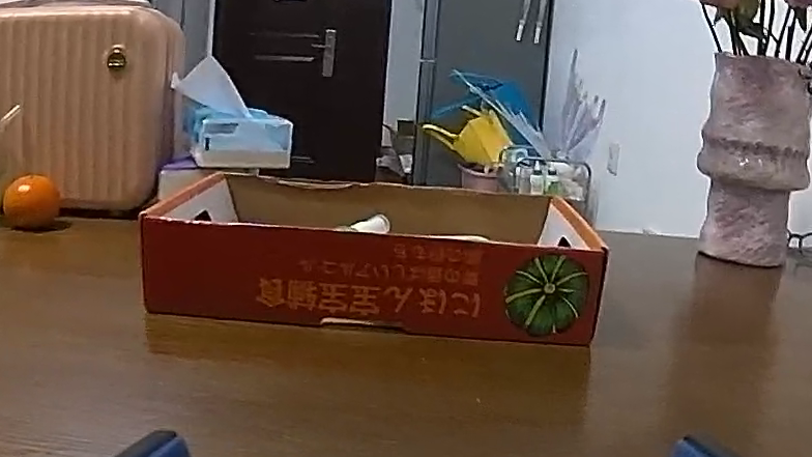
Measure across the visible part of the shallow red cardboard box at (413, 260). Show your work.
Physical span ~ 31.8 cm
Edge pixels: (140, 239), (605, 275)
Span in the image = sqrt((605 - 140)**2 + (275 - 239)**2) = 466 px
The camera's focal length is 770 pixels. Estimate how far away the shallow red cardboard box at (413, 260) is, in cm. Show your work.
Distance from the camera = focal length * physical span / span in the image = 770 * 31.8 / 466 = 52.5 cm
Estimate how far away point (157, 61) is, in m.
0.780
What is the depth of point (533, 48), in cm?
324.2
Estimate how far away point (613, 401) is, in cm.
44.1
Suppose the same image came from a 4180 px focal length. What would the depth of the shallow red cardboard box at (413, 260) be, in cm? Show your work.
Distance from the camera = focal length * physical span / span in the image = 4180 * 31.8 / 466 = 285.2 cm
